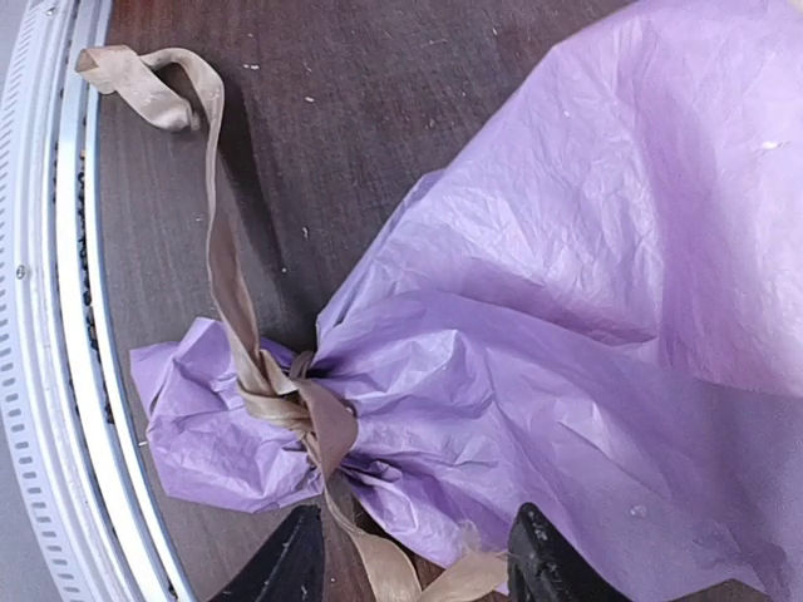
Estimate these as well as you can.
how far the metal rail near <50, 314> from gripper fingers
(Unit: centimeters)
27.4

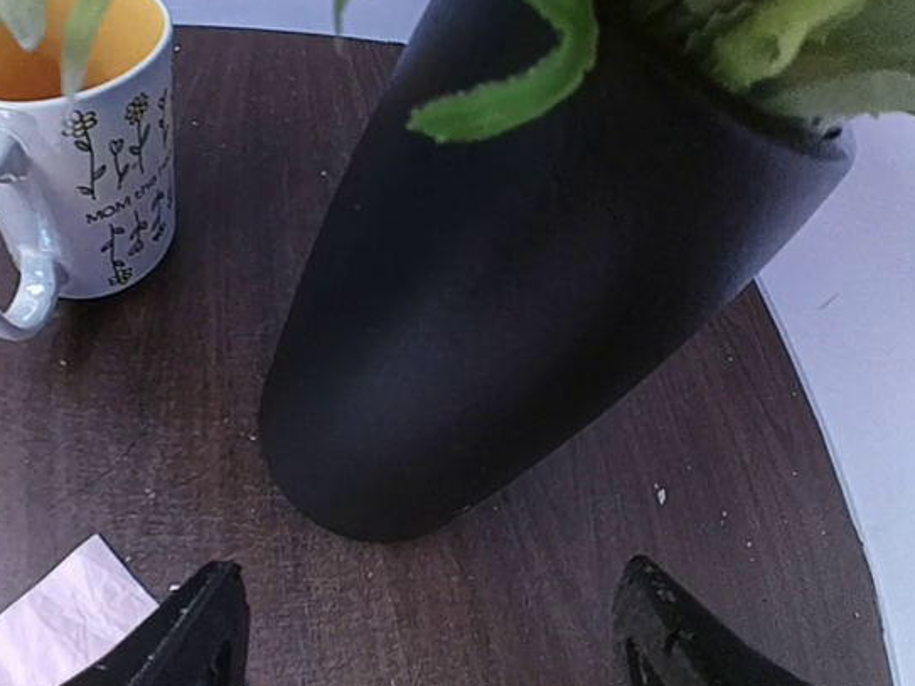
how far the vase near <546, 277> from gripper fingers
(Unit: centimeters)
5.9

